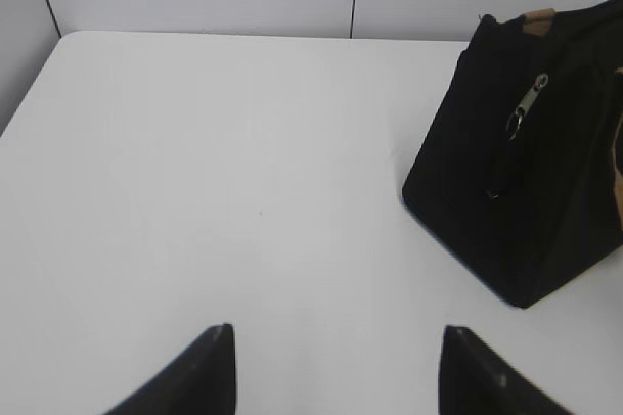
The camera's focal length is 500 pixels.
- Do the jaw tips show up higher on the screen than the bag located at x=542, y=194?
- no
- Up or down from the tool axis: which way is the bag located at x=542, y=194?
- down
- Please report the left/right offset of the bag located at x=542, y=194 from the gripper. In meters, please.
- 0.140 m right
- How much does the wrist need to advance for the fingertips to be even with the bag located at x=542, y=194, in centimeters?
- 22.9 cm
